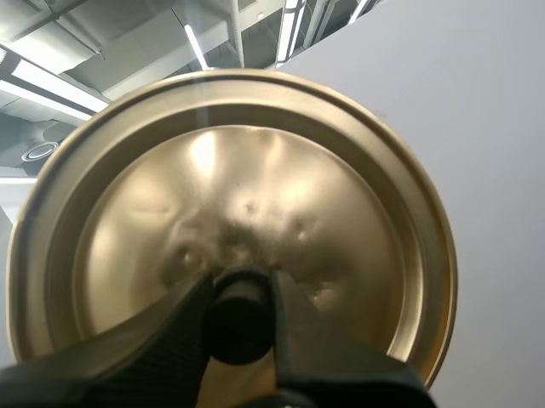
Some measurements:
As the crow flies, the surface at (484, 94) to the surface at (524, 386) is 36.0 cm.
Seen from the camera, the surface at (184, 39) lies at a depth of 267.1 cm.
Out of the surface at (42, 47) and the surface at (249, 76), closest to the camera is the surface at (249, 76).
